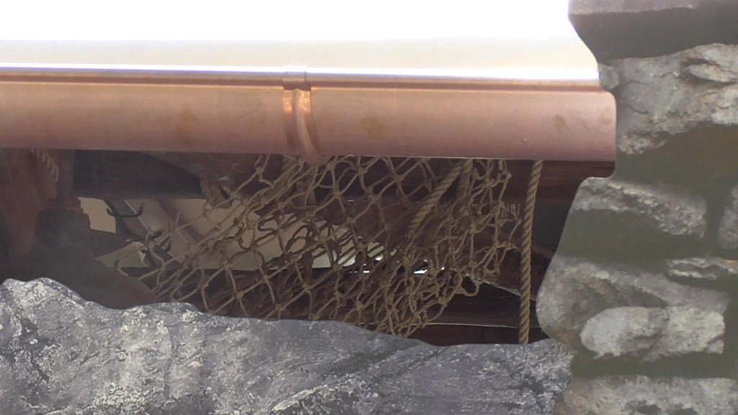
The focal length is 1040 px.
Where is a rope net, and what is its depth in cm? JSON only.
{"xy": [339, 241], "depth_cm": 212.6}
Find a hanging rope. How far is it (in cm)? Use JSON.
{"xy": [527, 253], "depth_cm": 204.6}
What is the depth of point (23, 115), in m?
1.449
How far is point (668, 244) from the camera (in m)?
1.279
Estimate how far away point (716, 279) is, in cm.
127.1
